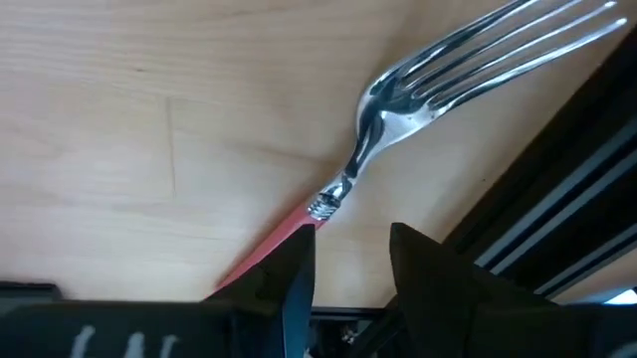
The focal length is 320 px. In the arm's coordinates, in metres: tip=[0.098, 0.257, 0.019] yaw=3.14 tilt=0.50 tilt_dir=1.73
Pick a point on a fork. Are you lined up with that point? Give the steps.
Fork: pixel (398, 129)
Going straight down, the gripper lands at: (345, 199)
Offset right in the picture: about 0.015 m
Offset up in the picture: about 0.031 m
Picture right, in the arm's axes = (cos(yaw), sin(yaw)) = (cos(3.14), sin(3.14)) = (-1.000, 0.002)
Picture up, in the arm's axes = (-sin(yaw), cos(yaw)) = (-0.002, -1.000)
Move = offset right * picture right + offset up * picture up = 0.015 * (-1.000, 0.002) + 0.031 * (-0.002, -1.000) = (-0.015, -0.031) m
New position = tip + move = (0.098, 0.257) + (-0.015, -0.031) = (0.083, 0.226) m
Length of the move = sqrt((-0.015)^2 + (-0.031)^2) = 0.034 m
Lined up (within 0.02 m)? 0.034 >= 0.02, so no
